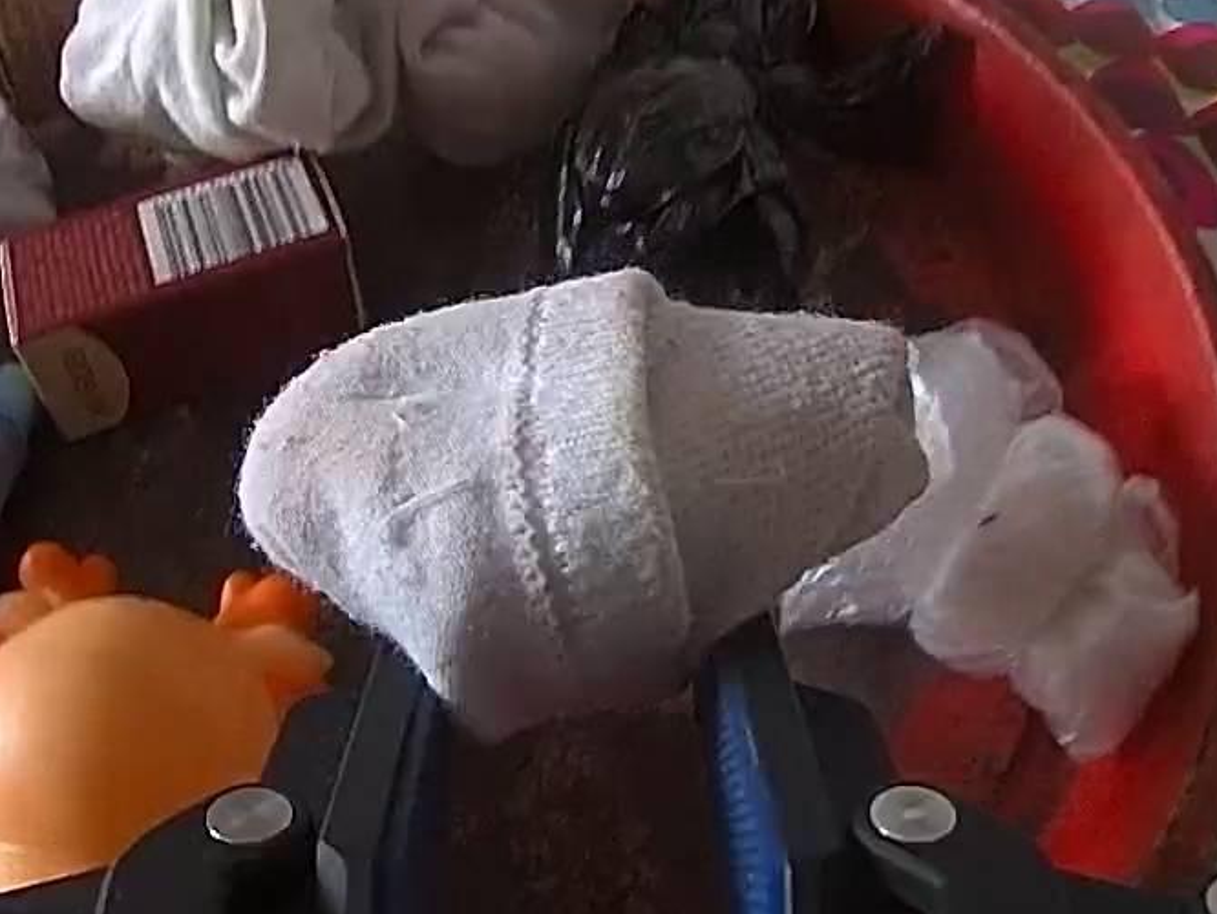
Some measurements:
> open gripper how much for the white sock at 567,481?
0.044 metres.
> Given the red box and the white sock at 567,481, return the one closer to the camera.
The white sock.
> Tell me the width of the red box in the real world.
0.040 metres.
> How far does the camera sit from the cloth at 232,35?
0.196 metres.
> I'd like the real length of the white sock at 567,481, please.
0.068 metres.
